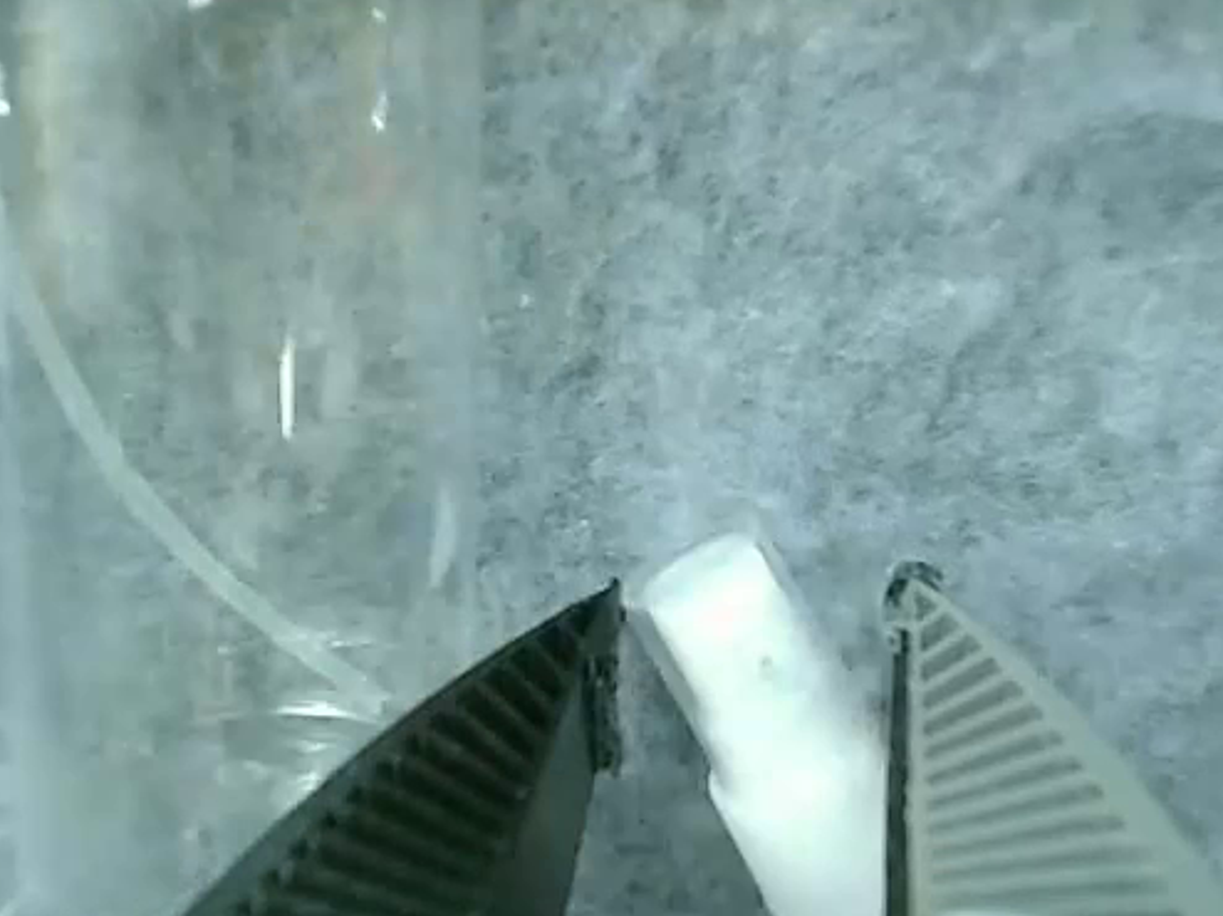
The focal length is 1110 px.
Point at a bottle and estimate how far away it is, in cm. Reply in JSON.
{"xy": [221, 60], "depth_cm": 11.7}
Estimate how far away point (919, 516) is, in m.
0.131
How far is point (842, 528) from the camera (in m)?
0.131
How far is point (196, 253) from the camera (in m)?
0.122
